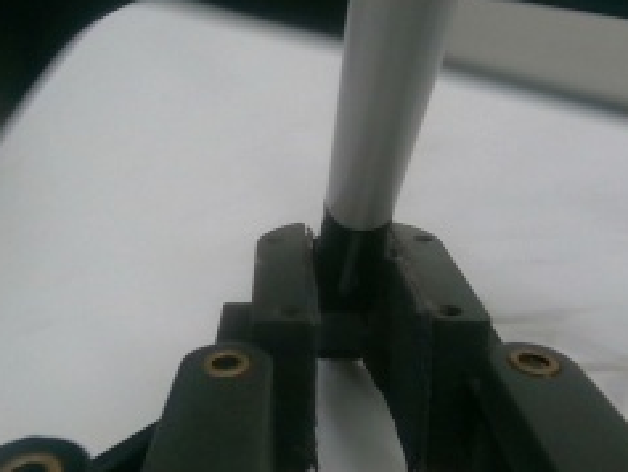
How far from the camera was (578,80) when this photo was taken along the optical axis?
1.352m

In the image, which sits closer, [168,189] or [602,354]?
[602,354]

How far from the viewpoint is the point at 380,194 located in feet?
0.267

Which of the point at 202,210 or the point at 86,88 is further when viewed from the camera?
the point at 86,88

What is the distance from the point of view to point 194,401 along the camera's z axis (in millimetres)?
63

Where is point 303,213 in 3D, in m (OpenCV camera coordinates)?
(-0.003, -0.005, 0.134)

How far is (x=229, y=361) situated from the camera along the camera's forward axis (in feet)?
0.233

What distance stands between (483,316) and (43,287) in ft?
0.426

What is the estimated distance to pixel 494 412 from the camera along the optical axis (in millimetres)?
66

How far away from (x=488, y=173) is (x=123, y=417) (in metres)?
0.098

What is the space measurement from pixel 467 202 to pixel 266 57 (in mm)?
77

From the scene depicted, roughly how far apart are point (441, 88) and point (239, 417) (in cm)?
10.2

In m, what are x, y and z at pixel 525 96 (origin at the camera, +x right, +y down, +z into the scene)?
(0.047, -0.031, 0.129)

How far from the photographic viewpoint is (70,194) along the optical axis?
172 millimetres

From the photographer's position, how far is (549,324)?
106mm

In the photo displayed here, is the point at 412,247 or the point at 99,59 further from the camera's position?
the point at 99,59

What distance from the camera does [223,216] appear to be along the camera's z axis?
0.146 meters
